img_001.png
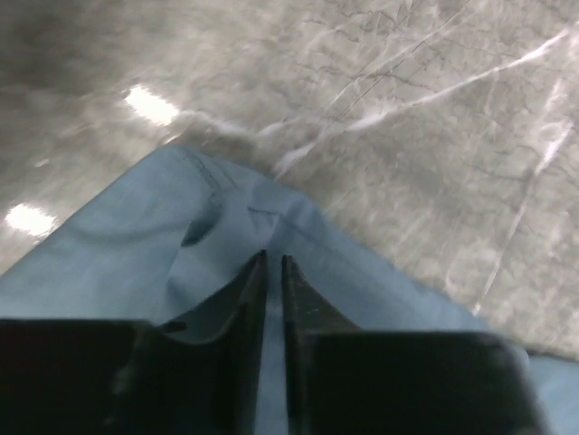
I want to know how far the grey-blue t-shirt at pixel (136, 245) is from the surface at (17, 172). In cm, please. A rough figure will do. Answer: 5
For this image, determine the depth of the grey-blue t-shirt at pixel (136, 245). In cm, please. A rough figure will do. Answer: 15
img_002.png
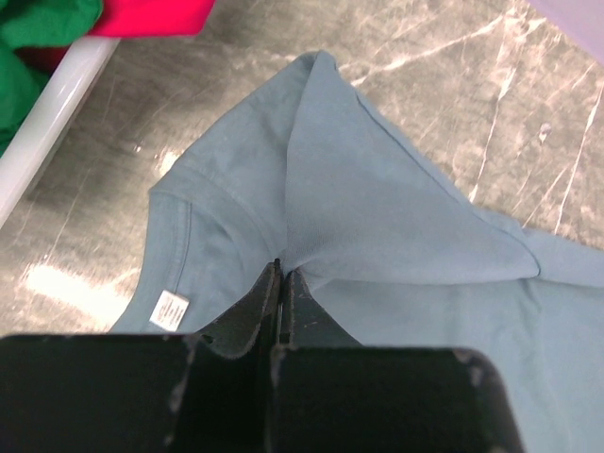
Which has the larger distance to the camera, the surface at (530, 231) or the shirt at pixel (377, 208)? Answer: surface at (530, 231)
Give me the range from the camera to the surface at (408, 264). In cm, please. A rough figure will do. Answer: 29
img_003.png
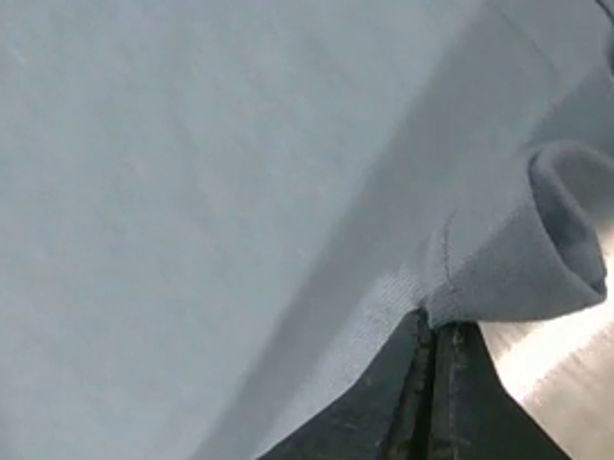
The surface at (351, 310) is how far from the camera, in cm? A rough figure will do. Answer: 24
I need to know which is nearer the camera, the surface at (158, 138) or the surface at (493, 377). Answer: surface at (493, 377)
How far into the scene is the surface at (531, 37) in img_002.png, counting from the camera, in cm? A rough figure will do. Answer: 33
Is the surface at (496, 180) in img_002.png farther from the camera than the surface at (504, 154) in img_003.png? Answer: yes
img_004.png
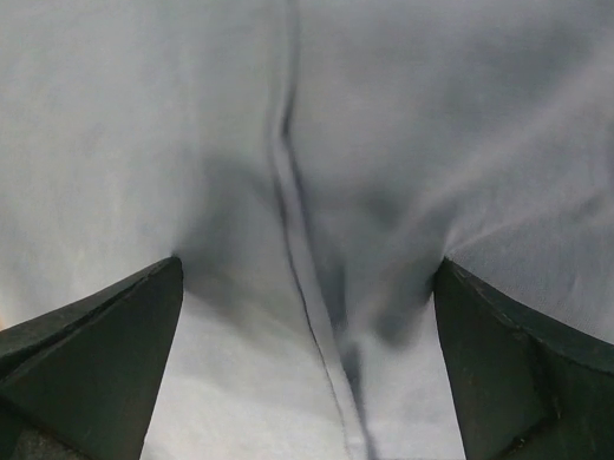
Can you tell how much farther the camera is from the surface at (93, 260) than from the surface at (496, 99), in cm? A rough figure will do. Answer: 4
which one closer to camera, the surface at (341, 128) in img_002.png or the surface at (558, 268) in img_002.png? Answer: surface at (341, 128) in img_002.png
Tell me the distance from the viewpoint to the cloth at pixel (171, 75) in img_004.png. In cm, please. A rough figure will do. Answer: 11
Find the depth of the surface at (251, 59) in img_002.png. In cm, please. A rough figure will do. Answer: 27
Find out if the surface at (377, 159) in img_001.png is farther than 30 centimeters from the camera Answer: no
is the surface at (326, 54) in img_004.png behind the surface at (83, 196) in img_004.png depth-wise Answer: no
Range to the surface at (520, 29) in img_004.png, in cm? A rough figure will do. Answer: 10
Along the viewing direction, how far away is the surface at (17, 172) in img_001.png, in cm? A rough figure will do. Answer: 14
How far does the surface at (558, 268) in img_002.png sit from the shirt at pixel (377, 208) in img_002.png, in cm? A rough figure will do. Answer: 19
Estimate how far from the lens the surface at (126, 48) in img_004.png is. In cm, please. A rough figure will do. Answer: 11
